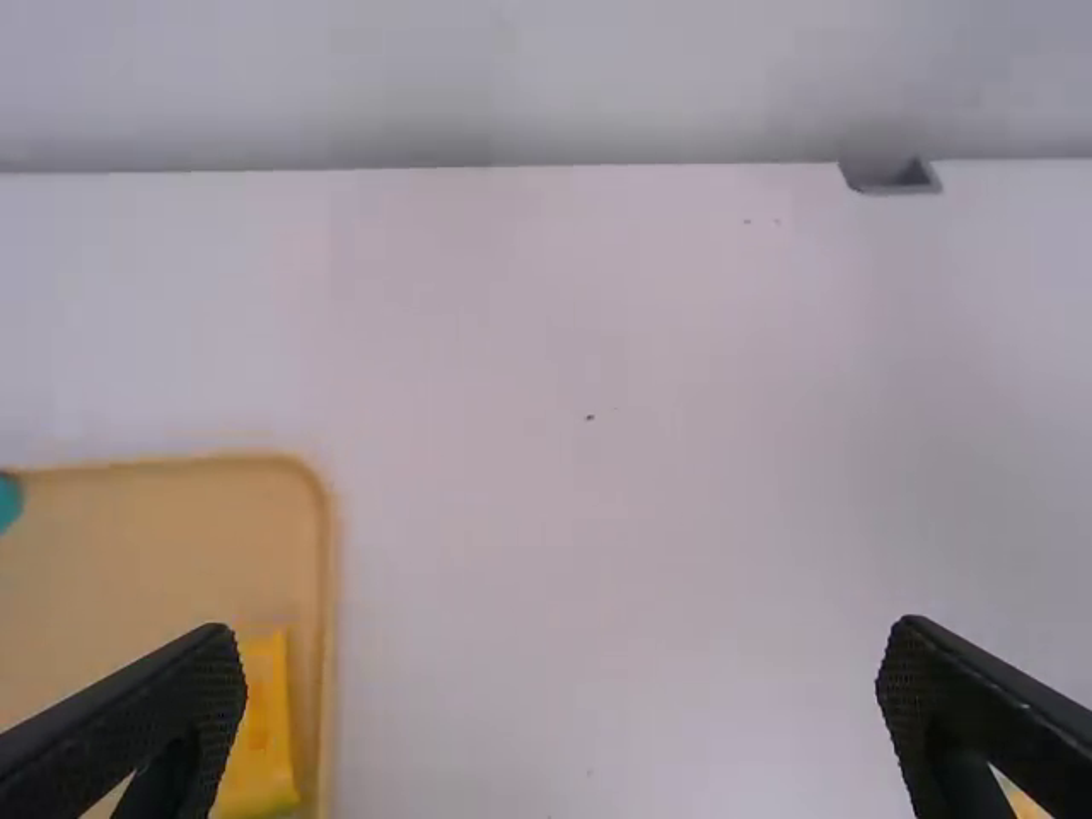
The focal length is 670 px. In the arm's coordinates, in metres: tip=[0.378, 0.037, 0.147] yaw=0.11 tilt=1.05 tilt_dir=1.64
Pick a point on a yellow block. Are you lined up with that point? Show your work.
Yellow block: pixel (261, 736)
Spot straight below the gripper: (533, 780)
Gap right in the picture ≈ -0.093 m
Gap up in the picture ≈ 0.011 m
Picture right, in the arm's axes = (cos(yaw), sin(yaw)) = (cos(0.11), sin(0.11)) = (0.994, 0.110)
Picture up, in the arm's axes = (-sin(yaw), cos(yaw)) = (-0.110, 0.994)
Move = gap right · picture right + gap up · picture up = -0.093 · (0.994, 0.110) + 0.011 · (-0.110, 0.994) = (-0.094, 0.001) m
Goal = tip + move = (0.378, 0.037) + (-0.094, 0.001) = (0.284, 0.038) m
Length of the move = √((-0.094)² + 0.001²) = 0.094 m
Lined up (within 0.02 m)? 0.094 ≥ 0.02, so no
